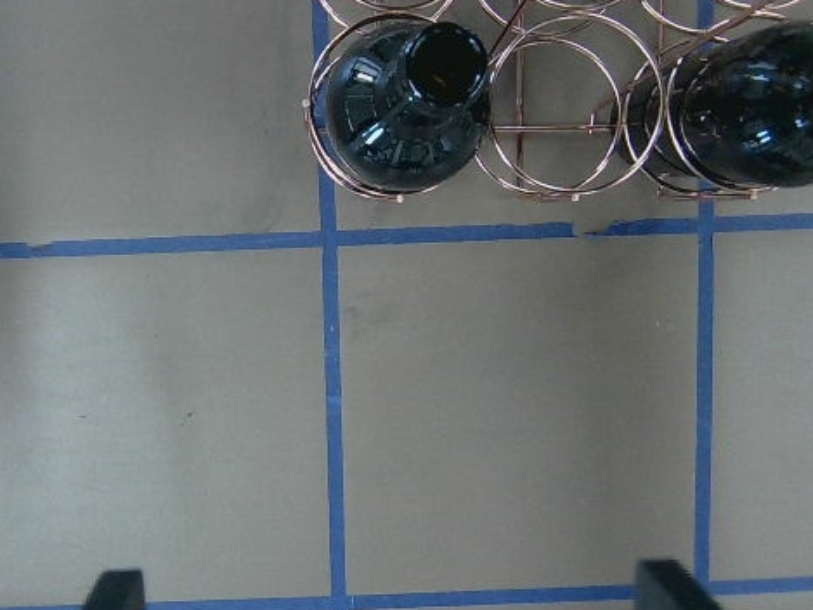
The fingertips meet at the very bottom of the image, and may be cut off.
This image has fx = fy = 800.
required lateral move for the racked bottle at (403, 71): right
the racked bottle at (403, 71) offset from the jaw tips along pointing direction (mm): 100
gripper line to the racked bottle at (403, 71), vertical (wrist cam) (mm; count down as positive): -117
